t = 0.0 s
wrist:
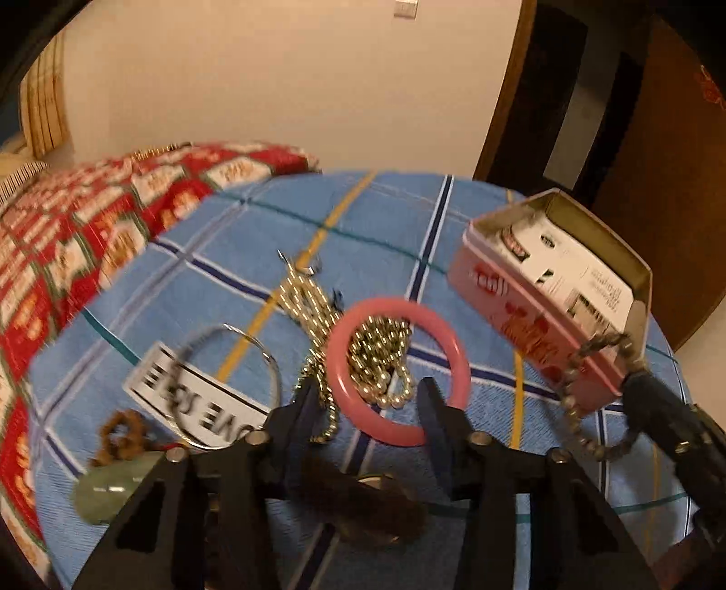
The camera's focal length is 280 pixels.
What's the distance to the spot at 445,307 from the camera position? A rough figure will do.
7 in or so.
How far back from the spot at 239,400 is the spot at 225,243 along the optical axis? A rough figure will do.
Roughly 2 in farther from the camera.
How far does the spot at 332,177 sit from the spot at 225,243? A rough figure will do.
Around 5 in, point to point.
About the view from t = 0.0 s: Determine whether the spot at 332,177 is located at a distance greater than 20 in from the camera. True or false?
false
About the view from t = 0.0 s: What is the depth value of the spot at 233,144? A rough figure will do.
Estimated at 15 in.
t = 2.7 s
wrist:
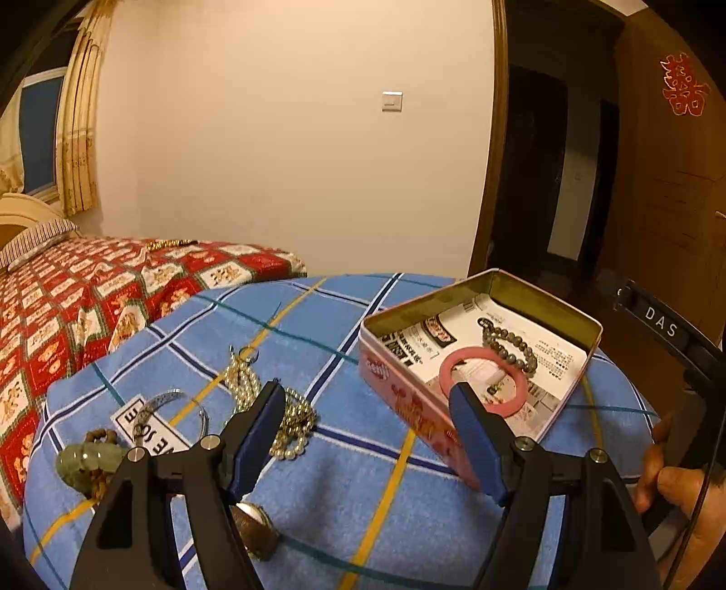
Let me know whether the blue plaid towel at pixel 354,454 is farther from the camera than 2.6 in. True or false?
true
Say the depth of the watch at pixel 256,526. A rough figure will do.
4 in or so.
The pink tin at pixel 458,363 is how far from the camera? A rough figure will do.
The depth is 9 in.
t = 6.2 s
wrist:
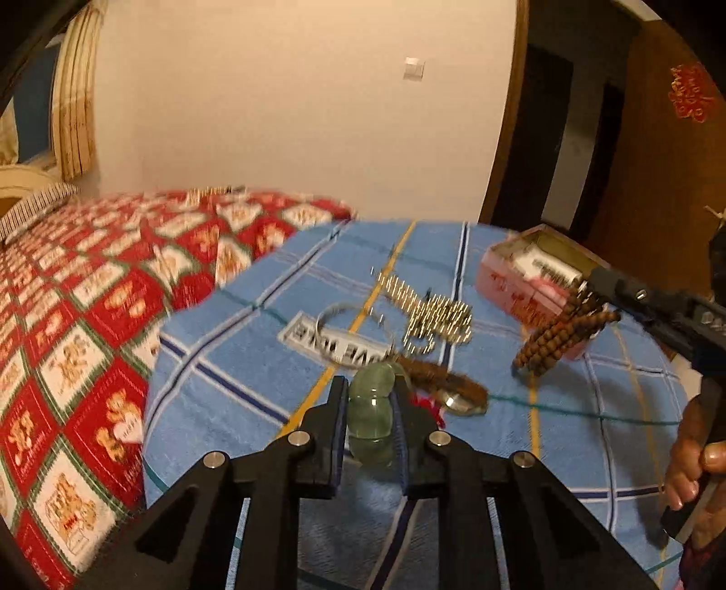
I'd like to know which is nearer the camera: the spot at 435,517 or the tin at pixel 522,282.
The spot at 435,517 is nearer.
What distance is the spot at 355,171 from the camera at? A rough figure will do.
It's about 50 in away.
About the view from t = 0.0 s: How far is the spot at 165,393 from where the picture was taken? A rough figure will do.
The camera is 5 in from the spot at 165,393.
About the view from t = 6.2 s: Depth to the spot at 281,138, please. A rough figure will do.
It's about 48 in away.
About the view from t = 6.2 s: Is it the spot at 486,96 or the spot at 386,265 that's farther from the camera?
Farther: the spot at 486,96
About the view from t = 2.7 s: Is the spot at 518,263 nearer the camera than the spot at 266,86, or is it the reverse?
The spot at 266,86 is closer.
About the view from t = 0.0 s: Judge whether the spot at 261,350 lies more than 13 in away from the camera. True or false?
false
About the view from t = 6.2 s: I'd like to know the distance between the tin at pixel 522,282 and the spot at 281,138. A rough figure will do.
Looks like 57 in.
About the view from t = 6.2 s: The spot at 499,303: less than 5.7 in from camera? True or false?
false
